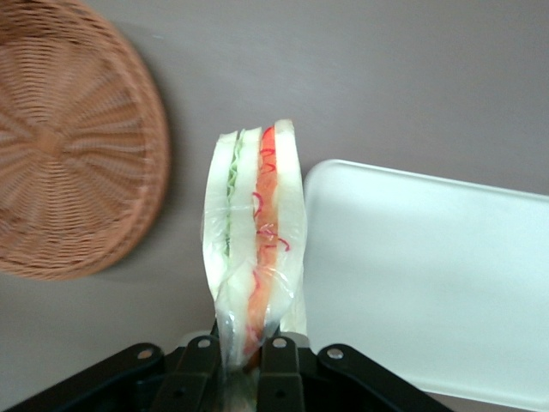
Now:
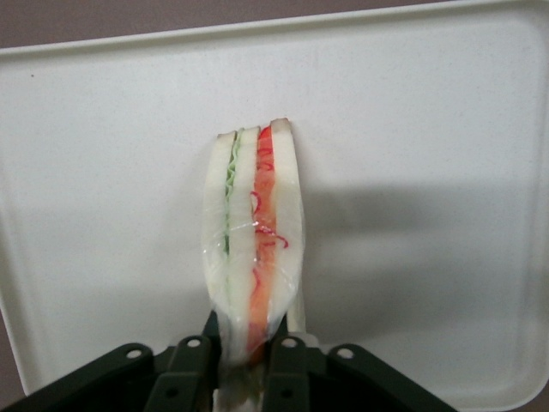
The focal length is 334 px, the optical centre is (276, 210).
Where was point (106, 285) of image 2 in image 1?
[347, 293]
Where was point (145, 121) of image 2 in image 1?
[409, 213]
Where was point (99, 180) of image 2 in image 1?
[370, 236]
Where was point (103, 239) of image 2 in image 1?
[357, 268]
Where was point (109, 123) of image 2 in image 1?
[389, 208]
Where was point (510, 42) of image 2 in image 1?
out of view
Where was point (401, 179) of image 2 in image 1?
[534, 278]
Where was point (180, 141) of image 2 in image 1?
[424, 228]
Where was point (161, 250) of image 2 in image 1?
[388, 281]
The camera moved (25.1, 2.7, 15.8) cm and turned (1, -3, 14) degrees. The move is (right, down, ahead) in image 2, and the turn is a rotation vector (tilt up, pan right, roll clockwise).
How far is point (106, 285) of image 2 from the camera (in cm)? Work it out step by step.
Same point in image 1: (347, 293)
Lens distortion: small
Corrected for the turn = (347, 293) rotated by (-1, 3, -14) degrees = (385, 278)
Disparity in x = 385 - 106 = 279 px
Pixels from centre = 385 - 276 = 109 px
Depth = (focal length * move right - pixels from centre * move ahead) / disparity = (334 * 25.1 - 109 * 15.8) / 279 = (8383.4 - 1722.2) / 279 = 6661.2 / 279 = 23.9 cm
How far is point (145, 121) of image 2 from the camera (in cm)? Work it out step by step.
Same point in image 1: (409, 213)
Lens distortion: small
Corrected for the turn = (409, 213) rotated by (-1, 3, -14) degrees = (427, 184)
Disparity in x = 427 - 145 = 282 px
Pixels from centre = 427 - 276 = 151 px
Depth = (focal length * move right - pixels from centre * move ahead) / disparity = (334 * 25.1 - 151 * 15.8) / 282 = (8383.4 - 2385.8) / 282 = 5997.6 / 282 = 21.3 cm
